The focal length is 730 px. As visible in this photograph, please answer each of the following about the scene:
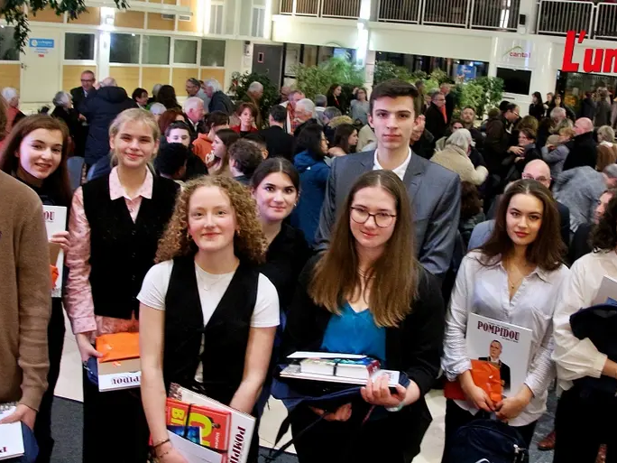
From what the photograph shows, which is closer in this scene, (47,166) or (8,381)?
(8,381)

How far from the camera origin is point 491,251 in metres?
3.12

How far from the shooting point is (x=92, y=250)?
2.95 metres

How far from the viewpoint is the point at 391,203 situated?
2541 millimetres

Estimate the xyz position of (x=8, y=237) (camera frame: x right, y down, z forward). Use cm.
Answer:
(-91, 2, 222)

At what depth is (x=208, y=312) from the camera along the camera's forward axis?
2572mm

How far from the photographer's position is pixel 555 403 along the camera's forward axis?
195 inches

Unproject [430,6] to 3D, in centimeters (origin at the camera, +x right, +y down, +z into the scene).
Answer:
(360, -662, 2165)

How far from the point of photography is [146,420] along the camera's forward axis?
268 cm

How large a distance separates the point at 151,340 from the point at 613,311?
1696mm

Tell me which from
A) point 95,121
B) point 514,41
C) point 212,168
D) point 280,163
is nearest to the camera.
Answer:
point 280,163

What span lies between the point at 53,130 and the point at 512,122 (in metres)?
10.2

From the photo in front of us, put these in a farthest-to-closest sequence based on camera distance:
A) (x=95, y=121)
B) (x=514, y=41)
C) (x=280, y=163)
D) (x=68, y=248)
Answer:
(x=514, y=41) → (x=95, y=121) → (x=280, y=163) → (x=68, y=248)

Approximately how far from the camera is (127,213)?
2965 millimetres

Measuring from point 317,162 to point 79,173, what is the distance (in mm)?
1838

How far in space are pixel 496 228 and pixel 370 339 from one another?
0.93m

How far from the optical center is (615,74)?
19.0m

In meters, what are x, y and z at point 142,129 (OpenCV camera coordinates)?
(-0.68, -0.42, 2.99)

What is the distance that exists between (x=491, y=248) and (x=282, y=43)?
21.8m

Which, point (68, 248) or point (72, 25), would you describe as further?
point (72, 25)

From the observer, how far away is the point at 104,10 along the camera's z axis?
1717 cm

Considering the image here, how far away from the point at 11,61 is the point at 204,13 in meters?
6.51
